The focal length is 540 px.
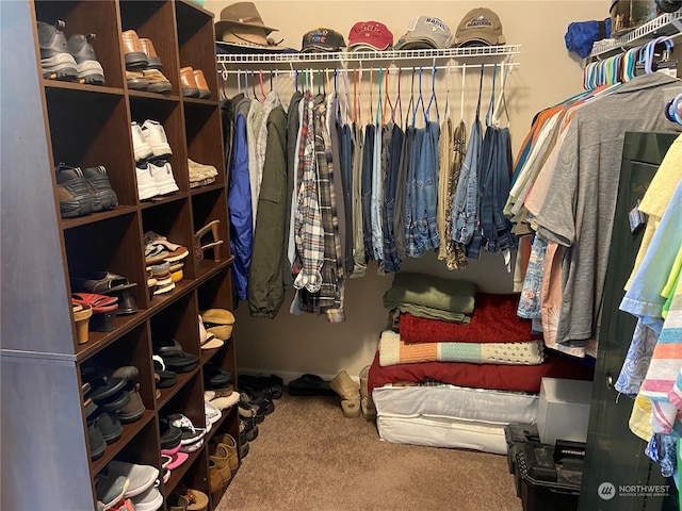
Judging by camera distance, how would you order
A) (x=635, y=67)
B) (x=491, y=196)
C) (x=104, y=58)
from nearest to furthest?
(x=104, y=58)
(x=635, y=67)
(x=491, y=196)

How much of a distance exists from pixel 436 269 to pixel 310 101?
42.0 inches

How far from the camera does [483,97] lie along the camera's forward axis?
8.23 feet

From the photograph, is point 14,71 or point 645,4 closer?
point 14,71

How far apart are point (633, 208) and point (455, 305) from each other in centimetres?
130

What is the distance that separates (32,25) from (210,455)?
5.55ft

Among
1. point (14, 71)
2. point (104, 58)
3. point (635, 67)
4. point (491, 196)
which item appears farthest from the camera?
point (491, 196)

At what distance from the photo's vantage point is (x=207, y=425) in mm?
2004

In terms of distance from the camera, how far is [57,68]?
4.13 ft

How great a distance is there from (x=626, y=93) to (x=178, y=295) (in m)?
1.52

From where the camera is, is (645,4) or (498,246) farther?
(498,246)

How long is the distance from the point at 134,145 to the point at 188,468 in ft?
3.69

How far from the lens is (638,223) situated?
1.22m

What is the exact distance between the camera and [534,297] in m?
1.85

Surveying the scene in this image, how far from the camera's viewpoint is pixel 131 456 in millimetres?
1690

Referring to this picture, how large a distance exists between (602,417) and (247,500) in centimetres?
138

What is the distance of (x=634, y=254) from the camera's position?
1.27m

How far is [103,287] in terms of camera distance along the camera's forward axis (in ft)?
4.79

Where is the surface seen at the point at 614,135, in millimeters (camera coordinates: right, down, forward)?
(792, -347, 1563)

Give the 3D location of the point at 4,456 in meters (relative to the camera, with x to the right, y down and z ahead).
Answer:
(-0.88, 0.52, 1.41)

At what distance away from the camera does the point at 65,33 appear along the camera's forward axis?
4.83ft

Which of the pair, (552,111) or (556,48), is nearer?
(552,111)

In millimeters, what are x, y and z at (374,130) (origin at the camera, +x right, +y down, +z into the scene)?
(144, -536, 2311)
